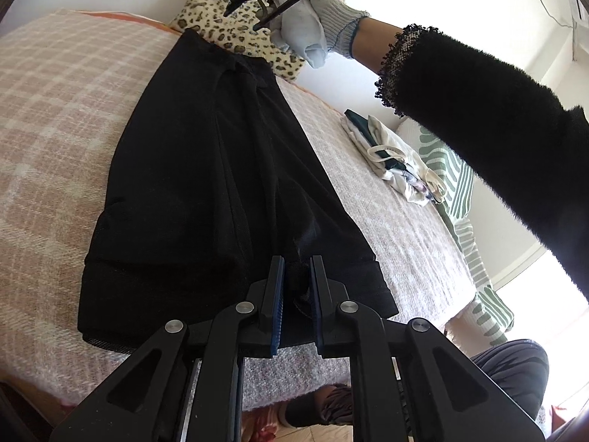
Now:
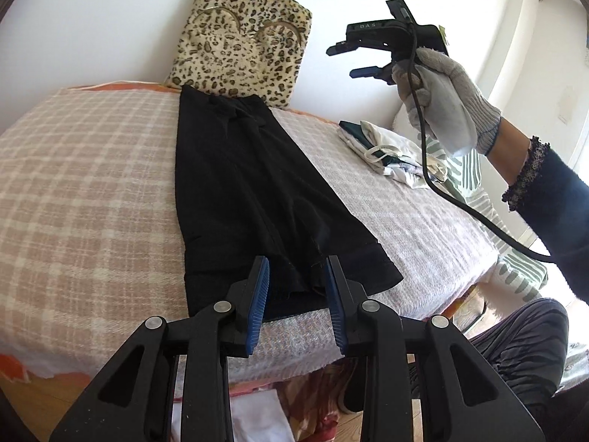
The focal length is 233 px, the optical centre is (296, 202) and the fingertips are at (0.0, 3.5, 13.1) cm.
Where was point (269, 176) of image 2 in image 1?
[256, 142]
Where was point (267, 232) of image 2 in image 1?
[229, 214]
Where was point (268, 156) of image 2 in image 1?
[260, 119]
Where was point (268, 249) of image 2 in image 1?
[222, 238]
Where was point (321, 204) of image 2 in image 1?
[314, 192]
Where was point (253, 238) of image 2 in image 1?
[205, 218]
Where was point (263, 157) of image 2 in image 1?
[253, 120]
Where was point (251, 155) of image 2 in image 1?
[241, 113]
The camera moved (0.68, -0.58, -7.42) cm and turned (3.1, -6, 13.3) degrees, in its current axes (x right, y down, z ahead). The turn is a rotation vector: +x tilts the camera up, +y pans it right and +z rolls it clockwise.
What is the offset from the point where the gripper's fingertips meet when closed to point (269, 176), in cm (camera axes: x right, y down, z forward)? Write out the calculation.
Match in image 1: (256, 142)
Lens distortion: too large to triangulate
Estimated depth ≈ 29.6 cm
Right of the camera = (x - centre x) × depth / focal length = (269 - 296) × 29.6 / 233 = -3.4 cm
Down from the camera = (y - centre y) × depth / focal length = (176 - 202) × 29.6 / 233 = -3.3 cm
From the fingertips = (right, down, depth) - fingertips = (-3.4, -3.3, 29.6) - (0.0, 3.5, 13.1) = (-3.4, -6.8, 16.5) cm
Between the fingers? no
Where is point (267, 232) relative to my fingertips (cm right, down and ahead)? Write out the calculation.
Match in image 1: (229, 214)
Lens distortion: small
Corrected for the turn = (229, 214) rotated by (-3.1, 6, -13.3) degrees = (260, 238)
Parallax in x = 260 - 267 = -7 px, too small to triangulate
Estimated depth ≈ 21.2 cm
Right of the camera = (x - centre x) × depth / focal length = (267 - 296) × 21.2 / 233 = -2.6 cm
Down from the camera = (y - centre y) × depth / focal length = (232 - 202) × 21.2 / 233 = 2.7 cm
From the fingertips = (right, down, depth) - fingertips = (-2.6, 2.7, 21.2) - (0.0, 3.5, 13.1) = (-2.6, -0.8, 8.1) cm
Between the fingers? no
